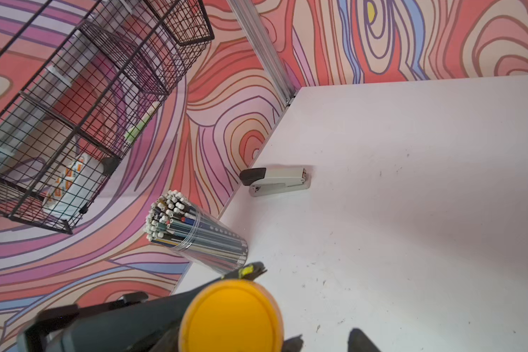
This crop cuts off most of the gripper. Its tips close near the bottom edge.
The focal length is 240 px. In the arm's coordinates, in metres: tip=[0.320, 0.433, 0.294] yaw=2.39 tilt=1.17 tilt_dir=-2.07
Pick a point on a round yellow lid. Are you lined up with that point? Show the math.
Round yellow lid: pixel (230, 339)
Where the gripper would land if lowered straight down: (267, 343)
Gap right in the image ≈ 0.003 m
Gap up in the image ≈ -0.003 m
Image right, in the arm's axes = (cos(yaw), sin(yaw)) = (cos(2.39), sin(2.39)) = (-0.731, 0.683)
Image up, in the arm's axes = (-sin(yaw), cos(yaw)) = (-0.683, -0.731)
Move = gap right × image right + gap up × image up = 0.003 × (-0.731, 0.683) + (-0.003) × (-0.683, -0.731) = (0.000, 0.004) m
Goal = tip + move = (0.320, 0.433) + (0.000, 0.004) = (0.320, 0.437) m
Length of the move = √(0.000² + 0.004²) = 0.004 m
Lined up (within 0.02 m)? 0.004 < 0.02, so yes
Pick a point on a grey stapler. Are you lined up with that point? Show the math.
Grey stapler: pixel (277, 180)
Where the gripper would land if lowered straight down: (267, 343)
Gap right in the image ≈ -0.109 m (measured in the arm's xy plane; from this camera angle, the point appears right of the landing spot)
Gap up in the image ≈ 0.317 m
Image right, in the arm's axes = (cos(yaw), sin(yaw)) = (cos(2.39), sin(2.39)) = (-0.731, 0.683)
Image up, in the arm's axes = (-sin(yaw), cos(yaw)) = (-0.683, -0.731)
Move = gap right × image right + gap up × image up = -0.109 × (-0.731, 0.683) + 0.317 × (-0.683, -0.731) = (-0.137, -0.306) m
Goal = tip + move = (0.320, 0.433) + (-0.137, -0.306) = (0.183, 0.127) m
Length of the move = √((-0.137)² + (-0.306)²) = 0.335 m
Lined up (within 0.02 m)? 0.335 ≥ 0.02, so no
